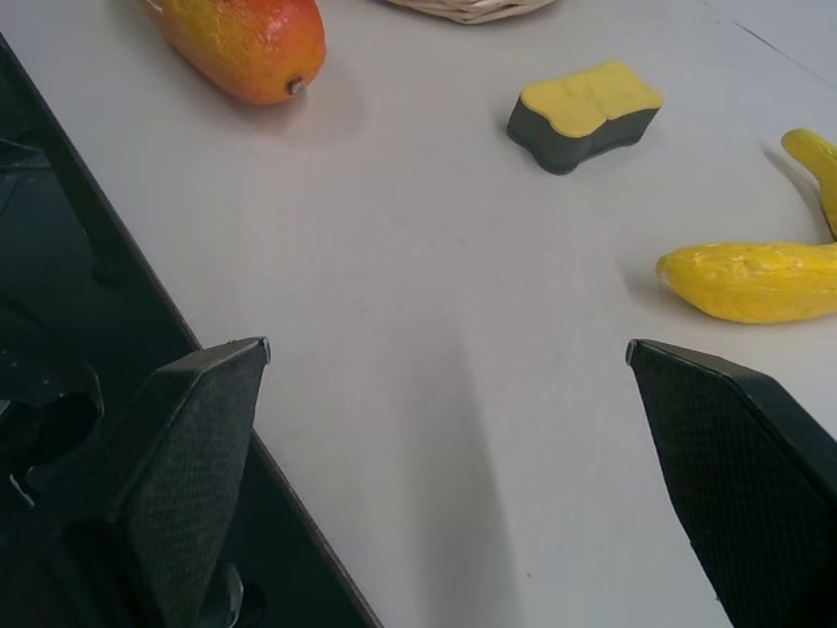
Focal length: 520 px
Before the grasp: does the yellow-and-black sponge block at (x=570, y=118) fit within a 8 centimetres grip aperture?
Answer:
yes
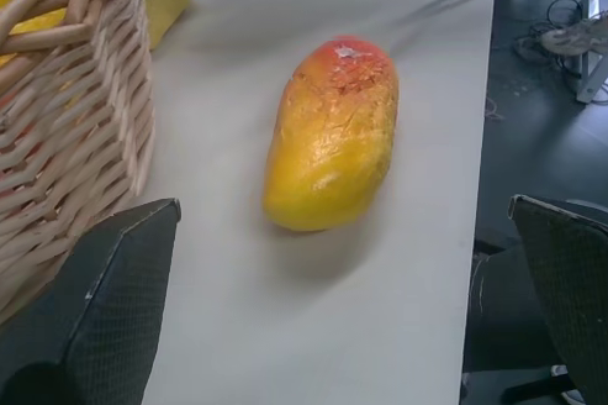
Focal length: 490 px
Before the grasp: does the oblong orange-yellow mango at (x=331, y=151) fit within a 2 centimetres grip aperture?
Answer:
no
